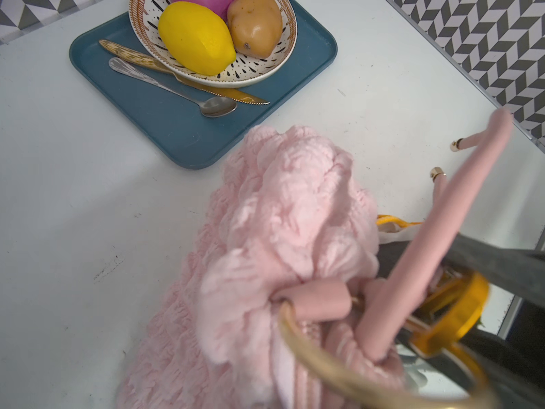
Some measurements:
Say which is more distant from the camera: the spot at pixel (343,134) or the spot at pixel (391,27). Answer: the spot at pixel (391,27)
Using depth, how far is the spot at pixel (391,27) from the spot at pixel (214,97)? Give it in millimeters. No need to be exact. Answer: 366 millimetres
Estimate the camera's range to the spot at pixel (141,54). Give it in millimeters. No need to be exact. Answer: 336 millimetres
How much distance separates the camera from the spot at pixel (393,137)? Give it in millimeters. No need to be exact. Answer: 345 millimetres
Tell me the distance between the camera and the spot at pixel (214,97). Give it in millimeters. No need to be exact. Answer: 327 millimetres
